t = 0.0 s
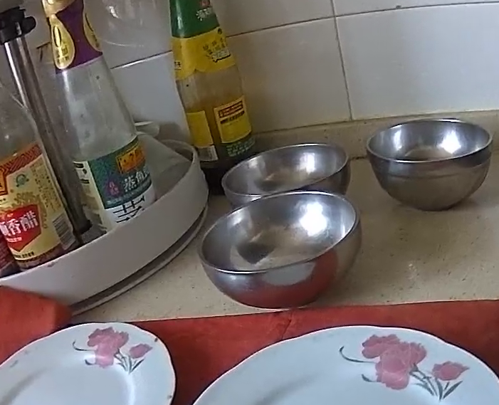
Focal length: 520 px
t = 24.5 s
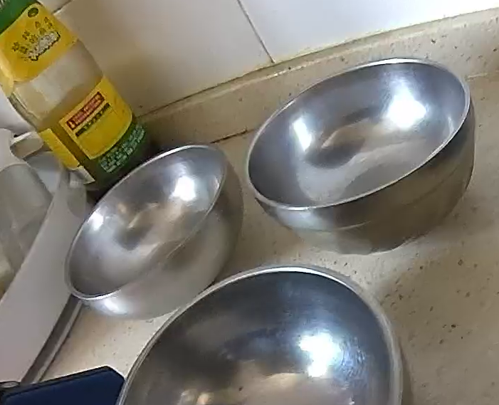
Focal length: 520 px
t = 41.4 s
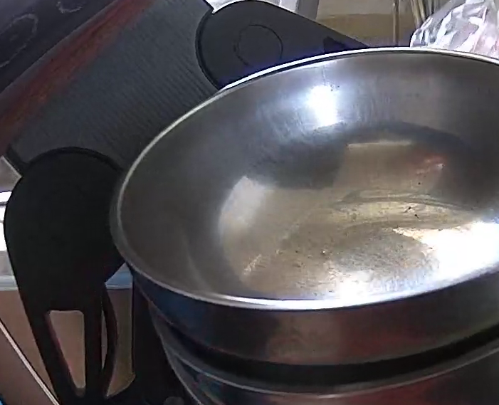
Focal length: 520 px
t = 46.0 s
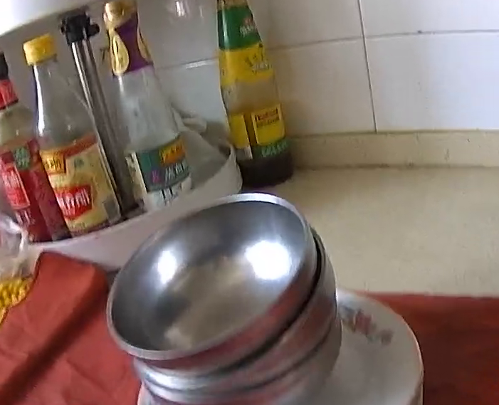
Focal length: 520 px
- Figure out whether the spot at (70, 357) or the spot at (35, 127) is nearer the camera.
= spot at (70, 357)
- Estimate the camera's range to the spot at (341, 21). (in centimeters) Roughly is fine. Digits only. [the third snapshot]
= 90
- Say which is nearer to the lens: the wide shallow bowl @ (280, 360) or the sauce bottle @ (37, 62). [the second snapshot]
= wide shallow bowl
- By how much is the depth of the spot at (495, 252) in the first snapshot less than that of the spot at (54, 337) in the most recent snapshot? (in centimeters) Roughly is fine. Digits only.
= 8
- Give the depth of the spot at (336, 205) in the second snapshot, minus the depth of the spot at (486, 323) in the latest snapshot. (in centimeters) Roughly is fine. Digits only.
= -14
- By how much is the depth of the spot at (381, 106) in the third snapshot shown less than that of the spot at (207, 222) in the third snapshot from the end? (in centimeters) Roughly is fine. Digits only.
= 13
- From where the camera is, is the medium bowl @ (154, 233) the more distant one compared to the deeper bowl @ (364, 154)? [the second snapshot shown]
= yep
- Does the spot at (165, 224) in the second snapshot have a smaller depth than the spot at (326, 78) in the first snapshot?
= yep
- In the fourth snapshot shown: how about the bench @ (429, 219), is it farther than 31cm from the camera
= yep
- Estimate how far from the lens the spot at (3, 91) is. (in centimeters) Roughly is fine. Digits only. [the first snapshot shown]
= 40
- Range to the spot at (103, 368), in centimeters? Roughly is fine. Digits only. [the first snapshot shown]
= 35
